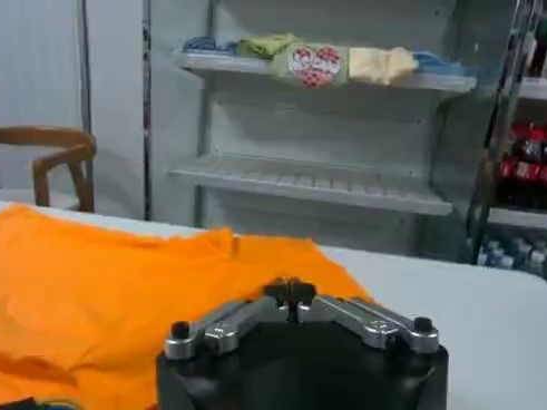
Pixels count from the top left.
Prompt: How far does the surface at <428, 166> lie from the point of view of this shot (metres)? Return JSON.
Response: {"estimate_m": 1.406}

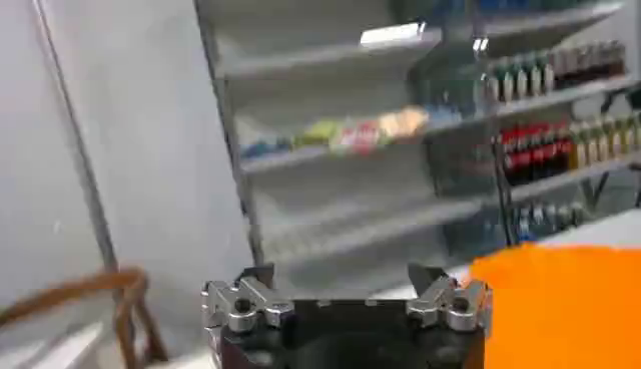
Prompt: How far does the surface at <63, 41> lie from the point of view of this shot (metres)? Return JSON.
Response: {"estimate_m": 1.483}

